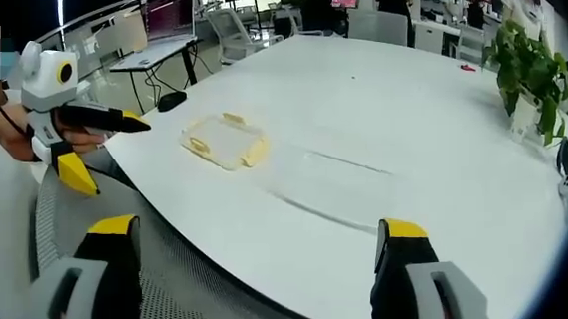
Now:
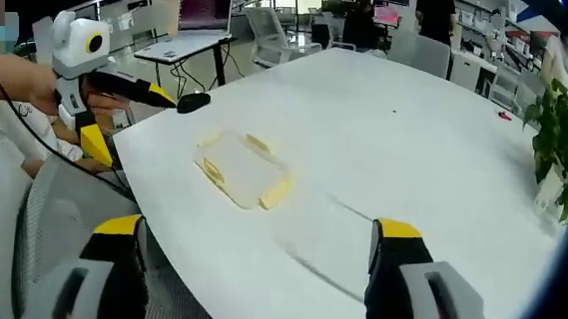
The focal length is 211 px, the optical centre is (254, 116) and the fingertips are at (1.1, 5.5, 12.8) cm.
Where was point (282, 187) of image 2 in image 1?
[260, 148]
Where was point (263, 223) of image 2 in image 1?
[248, 178]
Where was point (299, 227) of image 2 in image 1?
[281, 175]
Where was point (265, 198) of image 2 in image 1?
[247, 158]
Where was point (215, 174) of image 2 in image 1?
[201, 148]
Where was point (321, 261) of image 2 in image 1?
[306, 199]
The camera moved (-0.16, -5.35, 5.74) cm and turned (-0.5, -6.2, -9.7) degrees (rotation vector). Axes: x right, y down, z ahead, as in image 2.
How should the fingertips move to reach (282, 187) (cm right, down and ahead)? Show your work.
In image 1: (260, 148)
Lens distortion: too large to triangulate
Estimated depth ≈ 31.6 cm
Right of the camera ≈ 4.3 cm
Down from the camera ≈ 11.1 cm
From the fingertips = (right, down, depth) - fingertips = (4.3, 11.1, 31.6) - (1.1, 5.5, 12.8) = (3.2, 5.6, 18.8) cm
If I closed now, would that point be between the fingertips? no
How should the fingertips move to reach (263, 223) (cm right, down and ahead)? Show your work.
In image 1: (248, 178)
Lens distortion: too large to triangulate
Estimated depth ≈ 26.3 cm
Right of the camera ≈ 1.2 cm
Down from the camera ≈ 14.8 cm
From the fingertips = (right, down, depth) - fingertips = (1.2, 14.8, 26.3) - (1.1, 5.5, 12.8) = (0.1, 9.3, 13.5) cm
If I closed now, would that point be between the fingertips? no
